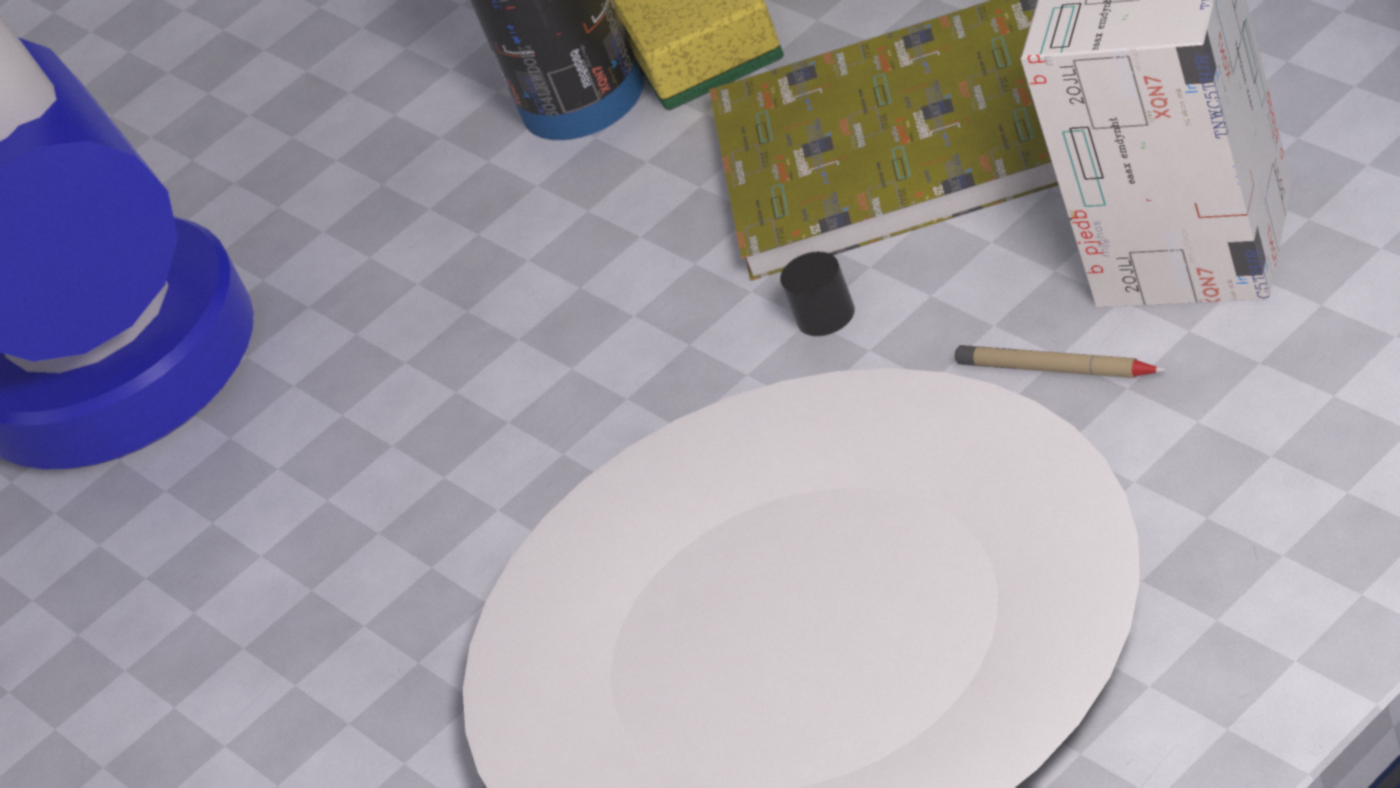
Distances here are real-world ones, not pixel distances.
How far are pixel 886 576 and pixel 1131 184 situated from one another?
178 millimetres

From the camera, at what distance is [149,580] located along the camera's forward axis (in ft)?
4.612

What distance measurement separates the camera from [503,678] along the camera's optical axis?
4.204ft

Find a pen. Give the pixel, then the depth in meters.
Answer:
(1053,361), 1.326 meters

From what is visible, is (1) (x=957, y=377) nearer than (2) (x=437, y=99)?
Yes

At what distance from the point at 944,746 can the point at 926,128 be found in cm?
34.5

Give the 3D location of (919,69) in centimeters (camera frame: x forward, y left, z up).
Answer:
(147.7, -9.5, 14.1)

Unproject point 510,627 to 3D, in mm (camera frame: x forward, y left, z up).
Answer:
(1300, 73, -89)

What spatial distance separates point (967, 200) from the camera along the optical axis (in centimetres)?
141.5

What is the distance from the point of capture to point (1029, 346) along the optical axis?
53.02 inches

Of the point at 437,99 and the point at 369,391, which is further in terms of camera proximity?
the point at 437,99

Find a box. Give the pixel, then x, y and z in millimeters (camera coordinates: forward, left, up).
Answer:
(1161, 146), at (1282, -174, 93)

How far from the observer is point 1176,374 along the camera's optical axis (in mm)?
1310

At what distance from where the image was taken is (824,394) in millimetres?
1342

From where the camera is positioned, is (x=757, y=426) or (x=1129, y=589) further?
(x=757, y=426)

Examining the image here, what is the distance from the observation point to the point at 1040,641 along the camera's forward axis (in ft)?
3.988

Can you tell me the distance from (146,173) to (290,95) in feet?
0.760

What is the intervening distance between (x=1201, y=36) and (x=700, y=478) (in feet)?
0.858

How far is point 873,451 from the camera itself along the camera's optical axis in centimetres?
131.7
